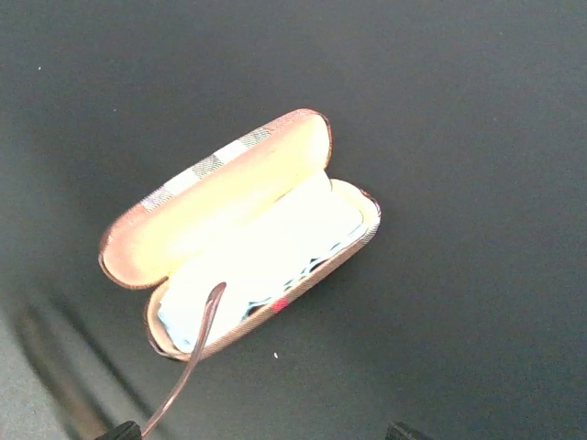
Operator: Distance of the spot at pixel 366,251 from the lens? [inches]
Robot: Close to 10.9 inches.
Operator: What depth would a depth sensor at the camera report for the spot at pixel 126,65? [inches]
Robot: That's 12.7 inches.
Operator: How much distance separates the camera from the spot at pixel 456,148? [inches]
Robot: 12.4 inches or so.
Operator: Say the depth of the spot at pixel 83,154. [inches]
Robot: 11.4 inches or so.
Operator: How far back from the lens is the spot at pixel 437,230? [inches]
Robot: Its depth is about 11.3 inches.
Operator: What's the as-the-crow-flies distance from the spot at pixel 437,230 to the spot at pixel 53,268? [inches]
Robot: It comes to 10.5 inches.
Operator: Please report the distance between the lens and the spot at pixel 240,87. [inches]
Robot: 12.7 inches.
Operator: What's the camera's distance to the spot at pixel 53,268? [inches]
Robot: Roughly 10.0 inches.
